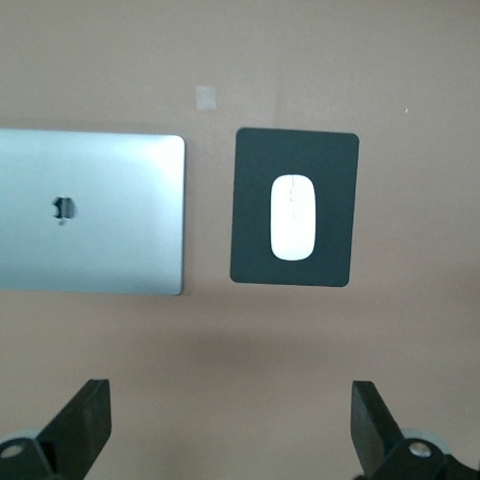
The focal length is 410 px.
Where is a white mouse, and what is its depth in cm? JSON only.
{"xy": [292, 191], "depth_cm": 53.9}
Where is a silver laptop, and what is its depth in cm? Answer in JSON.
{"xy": [58, 210], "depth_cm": 53.3}
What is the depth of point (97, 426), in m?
0.140
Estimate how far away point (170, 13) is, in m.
0.519
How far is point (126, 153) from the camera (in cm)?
52.7
